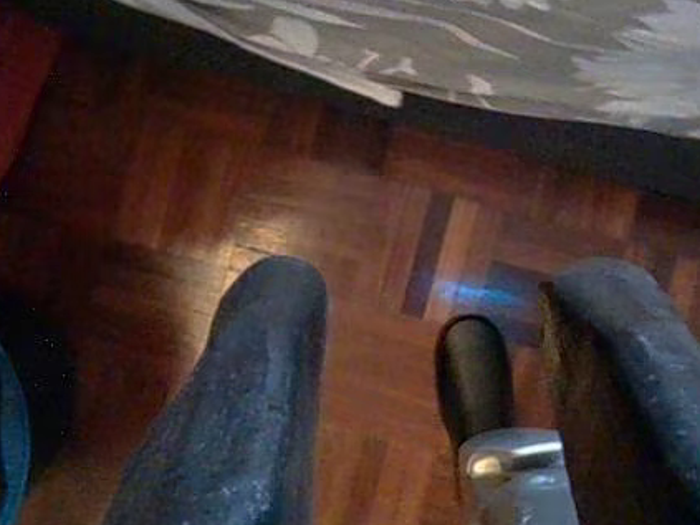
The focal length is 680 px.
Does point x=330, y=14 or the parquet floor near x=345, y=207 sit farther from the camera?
parquet floor near x=345, y=207
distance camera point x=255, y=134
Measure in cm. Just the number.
67.6
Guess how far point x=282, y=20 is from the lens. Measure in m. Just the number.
0.371
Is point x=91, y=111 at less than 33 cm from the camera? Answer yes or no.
No.
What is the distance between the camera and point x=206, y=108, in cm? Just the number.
68.0
